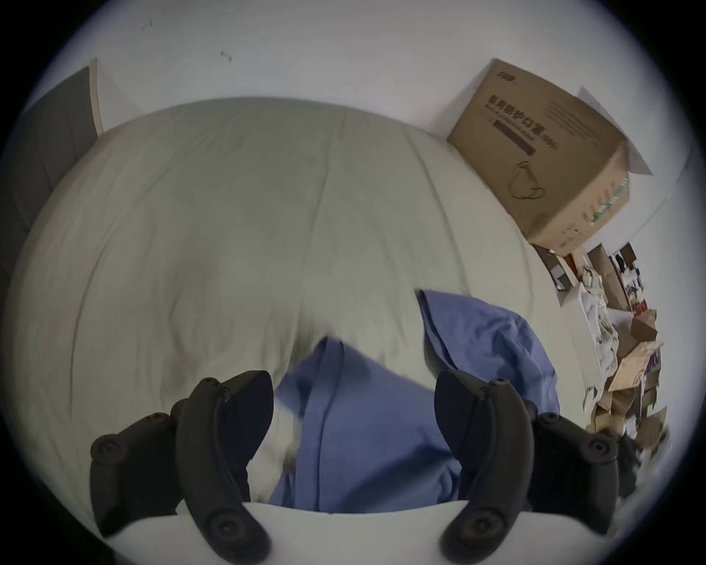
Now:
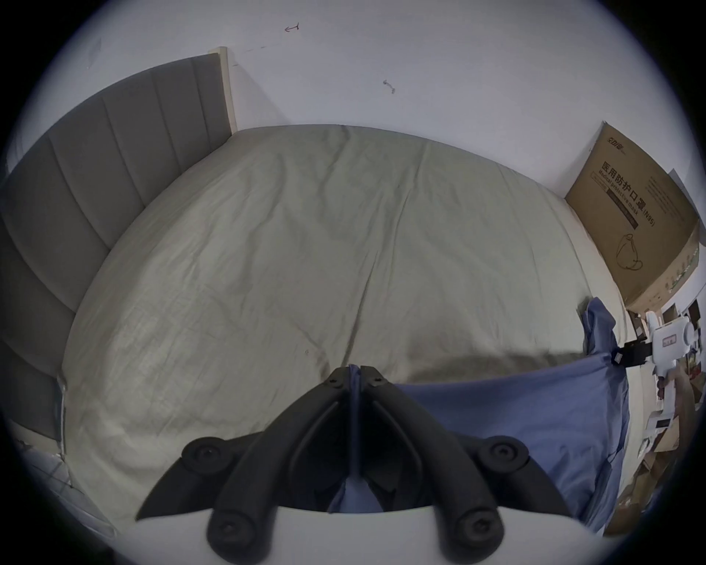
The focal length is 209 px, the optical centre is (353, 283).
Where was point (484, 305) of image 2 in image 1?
[191, 251]
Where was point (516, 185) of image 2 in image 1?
[358, 121]
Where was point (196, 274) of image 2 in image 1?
out of view
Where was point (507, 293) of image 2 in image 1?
[237, 230]
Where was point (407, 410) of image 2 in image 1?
on the gripper
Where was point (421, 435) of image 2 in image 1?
on the gripper
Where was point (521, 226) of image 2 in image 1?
[325, 153]
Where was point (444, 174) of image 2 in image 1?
[244, 123]
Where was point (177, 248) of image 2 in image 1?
out of view
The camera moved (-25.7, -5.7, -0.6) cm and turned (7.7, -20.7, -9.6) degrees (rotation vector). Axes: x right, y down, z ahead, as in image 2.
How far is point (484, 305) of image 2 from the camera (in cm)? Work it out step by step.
Match in image 1: (191, 251)
Lens distortion: too large to triangulate
Depth ~ 23.2 cm
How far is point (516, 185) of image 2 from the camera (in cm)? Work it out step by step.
Match in image 1: (358, 121)
Lens distortion: too large to triangulate
Depth ~ 48.8 cm
